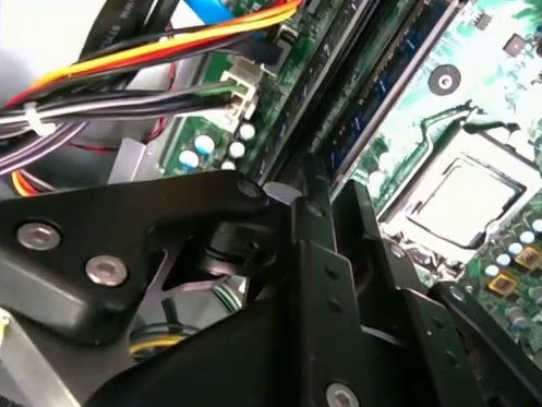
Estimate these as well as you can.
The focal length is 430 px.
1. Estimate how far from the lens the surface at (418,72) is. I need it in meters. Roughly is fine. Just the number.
0.16
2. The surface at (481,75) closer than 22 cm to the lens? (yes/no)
Yes.
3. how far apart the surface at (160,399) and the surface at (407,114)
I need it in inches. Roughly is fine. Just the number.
6
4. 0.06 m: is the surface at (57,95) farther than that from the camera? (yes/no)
Yes.
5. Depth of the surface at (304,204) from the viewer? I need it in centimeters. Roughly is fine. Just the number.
12
